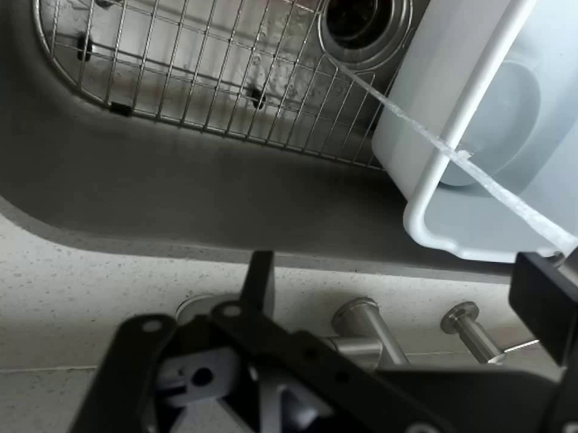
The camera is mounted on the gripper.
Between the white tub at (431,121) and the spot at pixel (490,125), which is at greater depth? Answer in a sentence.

Ranking the white tub at (431,121) and the spot at pixel (490,125) by depth, the farther comes out as the spot at pixel (490,125).

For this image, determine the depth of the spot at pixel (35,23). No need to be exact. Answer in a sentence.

The spot at pixel (35,23) is at a depth of 42 cm.

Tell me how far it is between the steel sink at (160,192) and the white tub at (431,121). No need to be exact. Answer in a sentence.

Between the steel sink at (160,192) and the white tub at (431,121), the distance is 28 cm.

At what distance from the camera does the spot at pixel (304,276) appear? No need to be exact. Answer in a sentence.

The range from the camera to the spot at pixel (304,276) is 41 cm.

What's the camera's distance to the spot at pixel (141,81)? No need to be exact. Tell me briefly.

The spot at pixel (141,81) sits 48 cm from the camera.

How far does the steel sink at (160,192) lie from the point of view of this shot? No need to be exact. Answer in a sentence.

The range from the camera to the steel sink at (160,192) is 42 cm.

